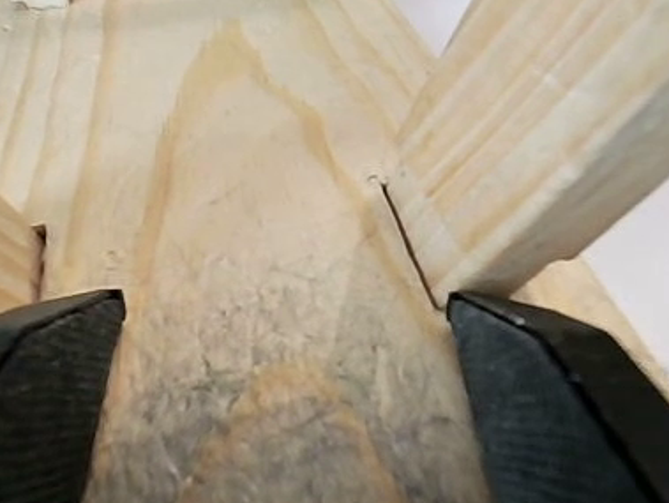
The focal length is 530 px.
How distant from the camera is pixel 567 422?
65mm

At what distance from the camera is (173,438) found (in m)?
0.09

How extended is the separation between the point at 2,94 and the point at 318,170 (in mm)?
97

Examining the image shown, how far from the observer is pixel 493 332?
0.08 m

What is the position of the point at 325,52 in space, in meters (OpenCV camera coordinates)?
(-0.003, -0.064, 0.174)

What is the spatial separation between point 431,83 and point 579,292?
50mm

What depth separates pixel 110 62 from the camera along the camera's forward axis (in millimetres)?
161

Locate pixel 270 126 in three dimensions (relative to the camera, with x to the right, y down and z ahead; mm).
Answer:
(-17, -34, 144)

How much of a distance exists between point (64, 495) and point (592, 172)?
8.7 centimetres

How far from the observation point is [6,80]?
0.502 feet

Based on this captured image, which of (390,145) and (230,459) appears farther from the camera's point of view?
(390,145)

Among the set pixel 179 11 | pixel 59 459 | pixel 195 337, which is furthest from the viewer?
pixel 179 11

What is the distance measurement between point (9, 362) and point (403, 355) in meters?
0.06

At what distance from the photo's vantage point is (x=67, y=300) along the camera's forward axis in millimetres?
82

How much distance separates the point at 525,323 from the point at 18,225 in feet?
0.32

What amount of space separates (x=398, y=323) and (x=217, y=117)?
7.9 cm

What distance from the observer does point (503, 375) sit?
0.08 meters

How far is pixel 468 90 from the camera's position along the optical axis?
0.10 meters

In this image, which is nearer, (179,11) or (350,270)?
(350,270)

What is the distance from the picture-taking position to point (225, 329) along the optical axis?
0.325 ft

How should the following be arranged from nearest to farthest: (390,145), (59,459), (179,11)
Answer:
(59,459)
(390,145)
(179,11)

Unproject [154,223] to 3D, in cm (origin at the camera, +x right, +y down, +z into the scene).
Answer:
(-4.0, -0.6, 11.6)

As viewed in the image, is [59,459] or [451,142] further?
[451,142]
